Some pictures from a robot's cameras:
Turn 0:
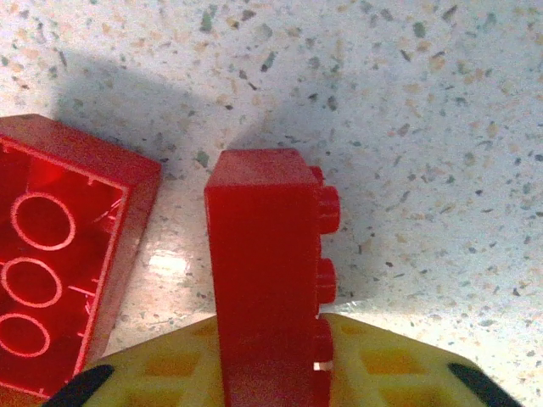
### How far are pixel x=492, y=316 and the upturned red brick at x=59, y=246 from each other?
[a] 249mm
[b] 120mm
[b] 120mm

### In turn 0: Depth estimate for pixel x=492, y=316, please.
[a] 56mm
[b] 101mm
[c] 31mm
[b] 101mm

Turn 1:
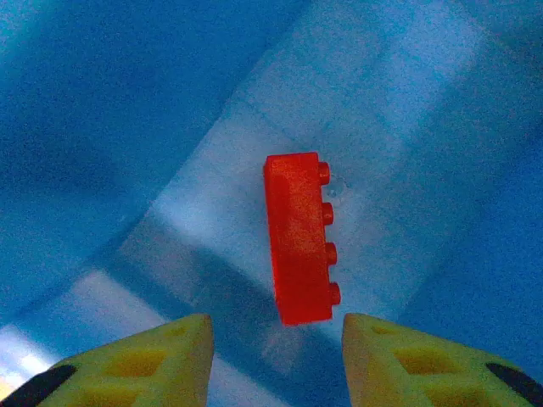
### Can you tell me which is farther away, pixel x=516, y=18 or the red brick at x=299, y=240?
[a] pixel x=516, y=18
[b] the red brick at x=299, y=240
[a] pixel x=516, y=18

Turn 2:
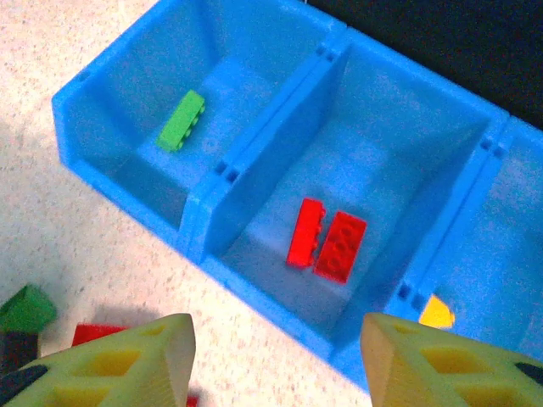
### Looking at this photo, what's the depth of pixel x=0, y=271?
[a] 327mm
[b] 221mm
[a] 327mm

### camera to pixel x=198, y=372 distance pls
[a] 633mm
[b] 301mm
[b] 301mm

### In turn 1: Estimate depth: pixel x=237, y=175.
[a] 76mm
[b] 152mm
[b] 152mm

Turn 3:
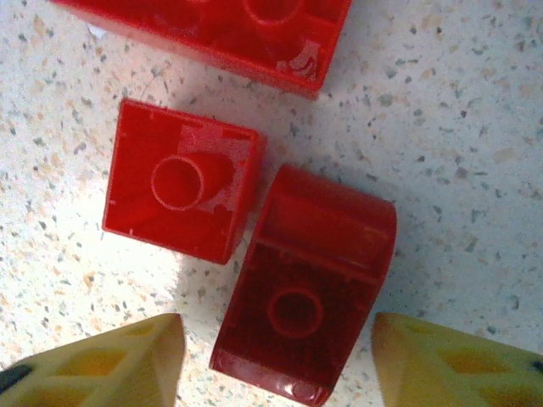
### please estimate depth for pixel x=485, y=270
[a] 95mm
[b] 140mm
[a] 95mm

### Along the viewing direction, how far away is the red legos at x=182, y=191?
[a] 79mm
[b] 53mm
[a] 79mm

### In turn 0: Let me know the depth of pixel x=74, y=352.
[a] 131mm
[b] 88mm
[b] 88mm

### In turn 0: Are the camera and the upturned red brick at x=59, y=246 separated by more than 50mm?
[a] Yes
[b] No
[a] Yes

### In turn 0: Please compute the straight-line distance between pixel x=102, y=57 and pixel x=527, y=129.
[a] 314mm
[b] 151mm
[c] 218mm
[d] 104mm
[d] 104mm

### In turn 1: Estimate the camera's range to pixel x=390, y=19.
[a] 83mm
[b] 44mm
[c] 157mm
[c] 157mm

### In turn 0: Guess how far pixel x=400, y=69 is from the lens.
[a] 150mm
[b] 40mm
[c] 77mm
[c] 77mm

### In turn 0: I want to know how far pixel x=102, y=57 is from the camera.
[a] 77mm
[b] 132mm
[a] 77mm

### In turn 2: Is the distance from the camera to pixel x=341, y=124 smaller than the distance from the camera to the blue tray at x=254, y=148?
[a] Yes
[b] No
[b] No

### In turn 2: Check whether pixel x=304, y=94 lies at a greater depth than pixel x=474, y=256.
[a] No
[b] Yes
[a] No

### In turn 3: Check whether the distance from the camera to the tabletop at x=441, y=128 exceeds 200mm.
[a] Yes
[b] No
[b] No

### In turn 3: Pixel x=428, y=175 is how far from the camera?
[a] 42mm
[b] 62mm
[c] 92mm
[c] 92mm

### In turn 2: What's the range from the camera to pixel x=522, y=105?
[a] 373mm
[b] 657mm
[a] 373mm

